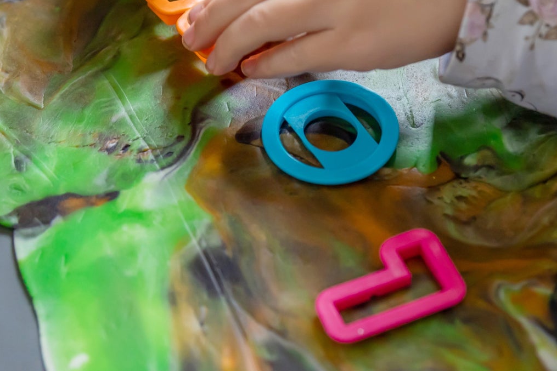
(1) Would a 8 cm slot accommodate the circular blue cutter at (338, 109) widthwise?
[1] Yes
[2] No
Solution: 1
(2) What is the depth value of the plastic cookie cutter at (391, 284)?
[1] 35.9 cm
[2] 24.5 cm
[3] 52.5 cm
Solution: 1
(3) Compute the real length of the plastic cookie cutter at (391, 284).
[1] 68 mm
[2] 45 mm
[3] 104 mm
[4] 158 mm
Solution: 2
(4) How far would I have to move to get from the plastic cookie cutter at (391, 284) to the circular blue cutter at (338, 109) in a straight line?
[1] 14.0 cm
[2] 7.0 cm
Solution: 2
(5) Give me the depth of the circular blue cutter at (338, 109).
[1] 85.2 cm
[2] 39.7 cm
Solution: 2
